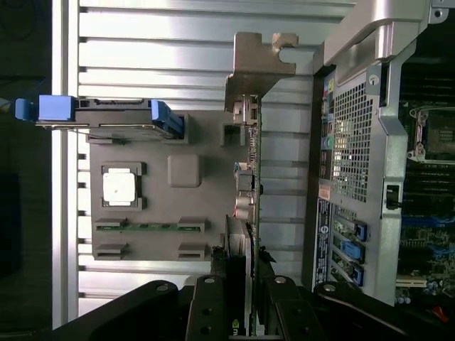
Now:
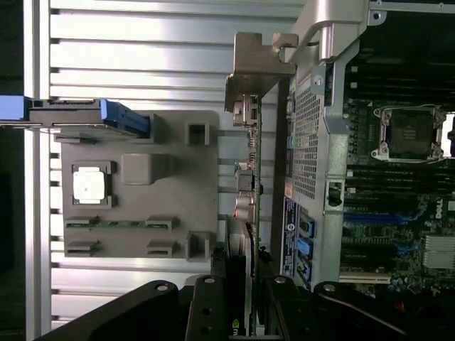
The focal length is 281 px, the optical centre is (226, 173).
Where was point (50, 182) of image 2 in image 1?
[78, 183]
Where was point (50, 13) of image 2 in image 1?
[79, 11]
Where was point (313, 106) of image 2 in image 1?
[362, 107]
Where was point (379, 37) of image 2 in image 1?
[427, 35]
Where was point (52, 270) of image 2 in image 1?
[80, 273]
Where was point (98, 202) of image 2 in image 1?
[128, 204]
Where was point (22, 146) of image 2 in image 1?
[30, 146]
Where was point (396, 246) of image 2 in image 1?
[432, 248]
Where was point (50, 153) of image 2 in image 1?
[78, 154]
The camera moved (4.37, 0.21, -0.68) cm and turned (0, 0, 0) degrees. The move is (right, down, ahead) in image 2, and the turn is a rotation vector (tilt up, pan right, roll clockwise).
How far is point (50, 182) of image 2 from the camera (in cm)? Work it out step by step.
Same point in image 1: (78, 183)
Lens distortion: small
Corrected for the turn = (78, 183) rotated by (0, 0, 0) degrees = (78, 183)
Disparity in x = 78 − 50 = 28 px
Pixels from centre = 78 − 226 = -148 px
Depth = (focal length × move right − pixels from centre × move ahead) / disparity = (281 × 4.37 − (-148) × (-0.68)) / 28 = (1227.97 − 100.64) / 28 = 1127.33 / 28 = 40.3 cm
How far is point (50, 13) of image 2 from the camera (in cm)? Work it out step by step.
Same point in image 1: (79, 11)
Lens distortion: small
Corrected for the turn = (79, 11) rotated by (0, 0, 0) degrees = (79, 11)
Disparity in x = 79 − 50 = 29 px
Pixels from centre = 79 − 226 = -147 px
Depth = (focal length × move right − pixels from centre × move ahead) / disparity = (281 × 4.37 − (-147) × (-0.68)) / 29 = (1227.97 − 99.96) / 29 = 1128.01 / 29 = 38.9 cm
